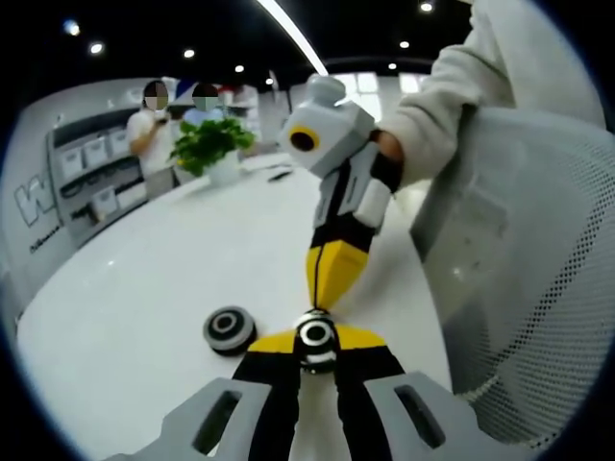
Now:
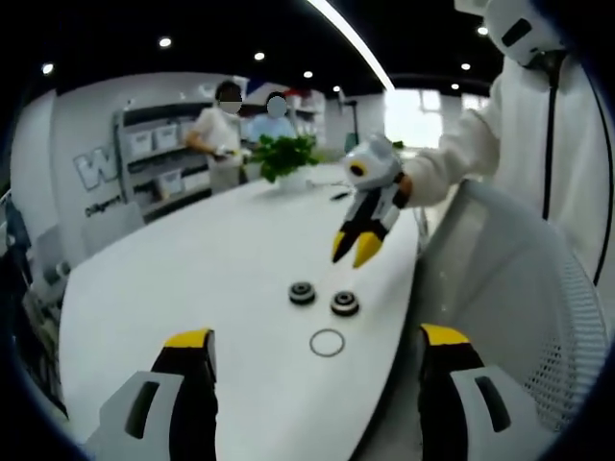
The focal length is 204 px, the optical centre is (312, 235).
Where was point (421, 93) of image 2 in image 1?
[356, 77]
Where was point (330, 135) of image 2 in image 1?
[265, 129]
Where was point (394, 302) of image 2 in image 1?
[413, 310]
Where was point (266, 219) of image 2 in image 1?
[190, 217]
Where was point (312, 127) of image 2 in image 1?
[246, 122]
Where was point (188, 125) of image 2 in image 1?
[117, 134]
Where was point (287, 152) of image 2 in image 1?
[213, 137]
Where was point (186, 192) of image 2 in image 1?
[122, 210]
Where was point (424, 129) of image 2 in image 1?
hidden
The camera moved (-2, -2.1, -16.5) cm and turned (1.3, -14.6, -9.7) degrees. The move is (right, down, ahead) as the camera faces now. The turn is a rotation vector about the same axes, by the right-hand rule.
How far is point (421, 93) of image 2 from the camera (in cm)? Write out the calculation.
Same point in image 1: (356, 77)
Lens distortion: too large to triangulate
Estimated depth ≈ 359.7 cm
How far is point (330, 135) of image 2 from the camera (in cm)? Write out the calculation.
Same point in image 1: (265, 129)
Lens distortion: too large to triangulate
Estimated depth ≈ 485.9 cm
